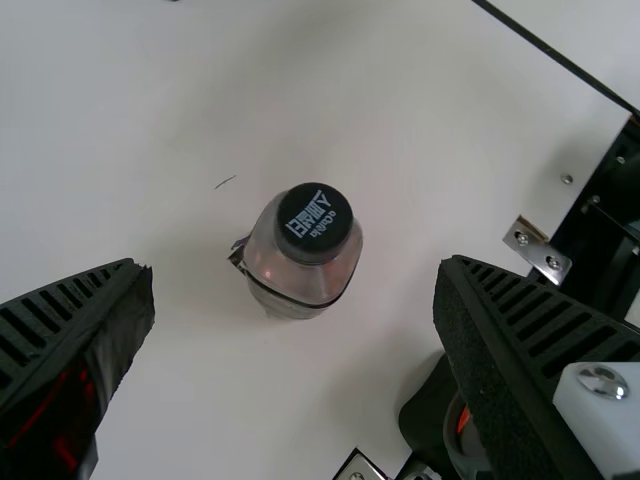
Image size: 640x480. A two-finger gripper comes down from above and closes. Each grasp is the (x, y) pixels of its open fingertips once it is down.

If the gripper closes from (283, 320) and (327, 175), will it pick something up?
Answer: Yes

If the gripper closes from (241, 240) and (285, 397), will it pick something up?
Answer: No

